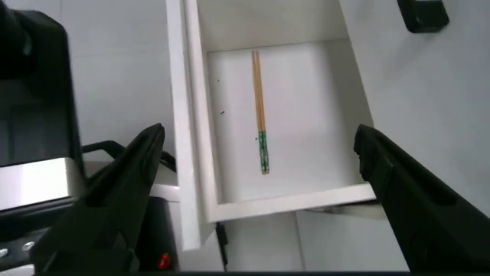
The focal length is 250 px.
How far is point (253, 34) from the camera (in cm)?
46.6
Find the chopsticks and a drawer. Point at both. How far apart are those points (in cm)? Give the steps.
Chopsticks: pixel (260, 107), depth ≈ 47.2 cm
Drawer: pixel (191, 153), depth ≈ 27.1 cm
Offset across the image ≈ 11.6 cm
Depth offset = 47.2 − 27.1 = 20.1 cm
Straight-line distance = √(offset across the image² + depth offset²) = √(11.6² + 20.1²) = 23.2 cm
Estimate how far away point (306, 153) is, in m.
0.450
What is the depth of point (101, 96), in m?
0.862
